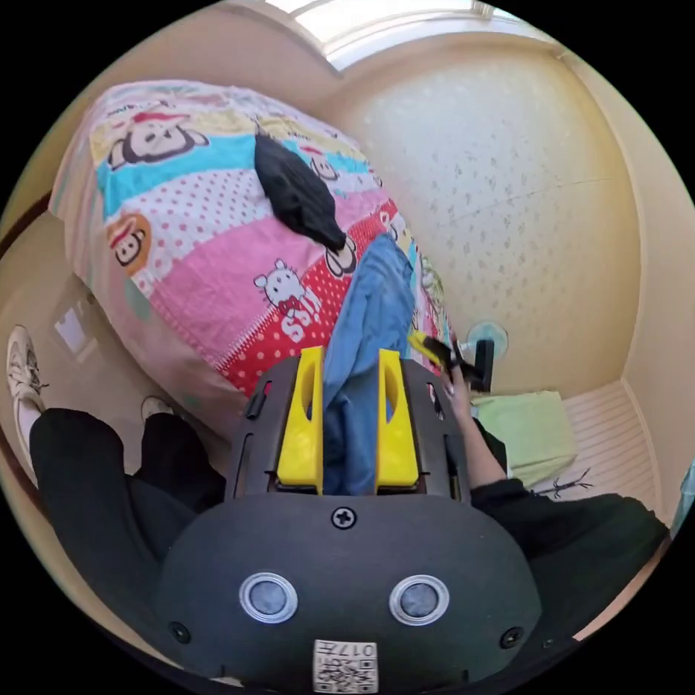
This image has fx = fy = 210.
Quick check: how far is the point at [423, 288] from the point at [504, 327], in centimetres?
approx. 124.5 centimetres
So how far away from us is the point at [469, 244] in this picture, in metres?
approx. 1.571 metres
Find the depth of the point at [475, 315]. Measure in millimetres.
approx. 1952 millimetres
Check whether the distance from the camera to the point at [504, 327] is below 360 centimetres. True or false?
true
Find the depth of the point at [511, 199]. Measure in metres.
approx. 1.165 metres
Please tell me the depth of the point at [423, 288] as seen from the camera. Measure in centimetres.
approx. 145.2 centimetres
